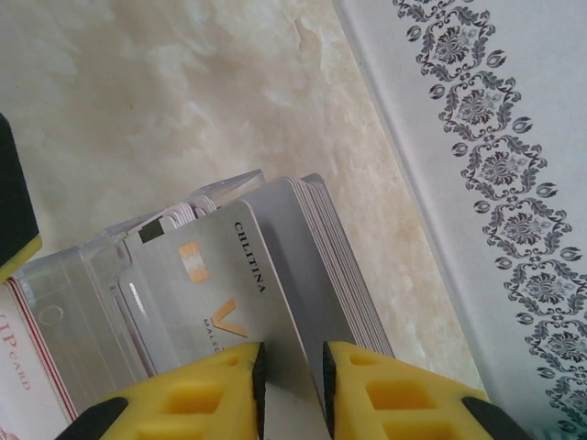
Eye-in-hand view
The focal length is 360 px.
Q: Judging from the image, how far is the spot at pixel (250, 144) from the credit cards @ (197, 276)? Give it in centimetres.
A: It's about 16.3 centimetres.
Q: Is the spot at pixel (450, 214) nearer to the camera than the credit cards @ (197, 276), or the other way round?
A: The closer one is the credit cards @ (197, 276).
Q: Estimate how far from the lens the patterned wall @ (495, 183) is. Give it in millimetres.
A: Looks like 333 millimetres.
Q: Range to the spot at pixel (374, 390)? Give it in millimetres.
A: Looks like 69 millimetres.
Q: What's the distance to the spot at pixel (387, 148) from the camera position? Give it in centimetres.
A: Roughly 34.5 centimetres.
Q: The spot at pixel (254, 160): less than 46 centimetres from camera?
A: Yes
